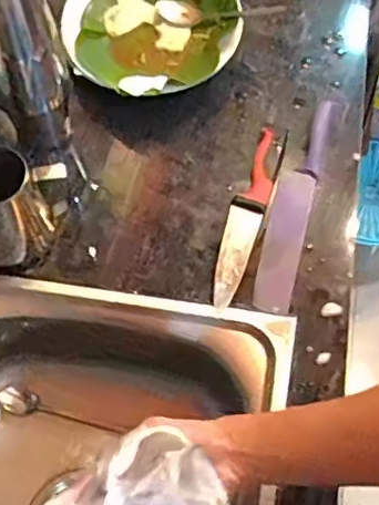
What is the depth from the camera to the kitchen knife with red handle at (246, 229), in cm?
73.6
